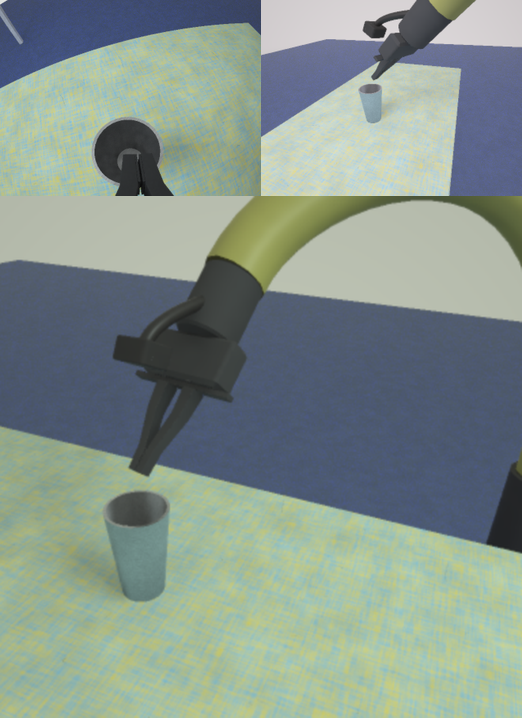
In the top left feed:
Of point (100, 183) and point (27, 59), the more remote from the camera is point (27, 59).
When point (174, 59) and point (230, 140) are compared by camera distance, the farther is point (174, 59).
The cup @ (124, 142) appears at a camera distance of 206 mm.
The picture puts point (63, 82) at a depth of 308 mm.
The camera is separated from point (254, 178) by 197 mm.
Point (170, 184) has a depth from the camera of 209 mm.
